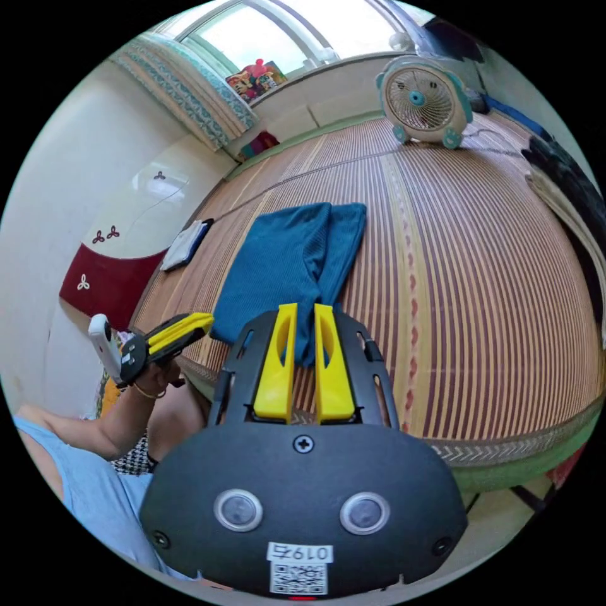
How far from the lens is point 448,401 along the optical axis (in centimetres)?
14.6

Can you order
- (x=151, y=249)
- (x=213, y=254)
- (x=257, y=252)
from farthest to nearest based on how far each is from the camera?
1. (x=151, y=249)
2. (x=213, y=254)
3. (x=257, y=252)

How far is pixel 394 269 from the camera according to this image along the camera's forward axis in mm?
254

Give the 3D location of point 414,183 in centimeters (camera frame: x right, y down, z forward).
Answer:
(25.9, -28.9, 30.1)

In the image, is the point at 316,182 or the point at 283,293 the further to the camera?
the point at 316,182

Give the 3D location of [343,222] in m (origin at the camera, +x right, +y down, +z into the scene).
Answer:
(0.082, -0.174, 0.331)

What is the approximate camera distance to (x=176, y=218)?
1066mm

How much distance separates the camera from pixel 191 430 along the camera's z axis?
0.377m

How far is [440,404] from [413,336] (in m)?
0.094

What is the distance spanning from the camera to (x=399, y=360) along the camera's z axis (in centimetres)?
20.1

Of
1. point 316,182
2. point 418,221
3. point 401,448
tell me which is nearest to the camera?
point 401,448

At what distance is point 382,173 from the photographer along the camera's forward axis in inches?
14.61

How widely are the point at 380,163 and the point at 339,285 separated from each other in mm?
455

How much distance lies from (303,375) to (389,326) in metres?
0.147

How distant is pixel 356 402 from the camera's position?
0.062 meters

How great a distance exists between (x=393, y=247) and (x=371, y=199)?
164 mm

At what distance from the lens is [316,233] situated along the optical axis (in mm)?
326

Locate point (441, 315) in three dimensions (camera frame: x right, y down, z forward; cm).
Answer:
(18.2, 1.0, 19.0)

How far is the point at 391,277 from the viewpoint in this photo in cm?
25.3

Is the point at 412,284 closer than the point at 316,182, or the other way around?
the point at 412,284

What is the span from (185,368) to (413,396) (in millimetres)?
577

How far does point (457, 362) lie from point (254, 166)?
170.2cm

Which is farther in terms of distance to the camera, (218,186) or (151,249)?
(218,186)
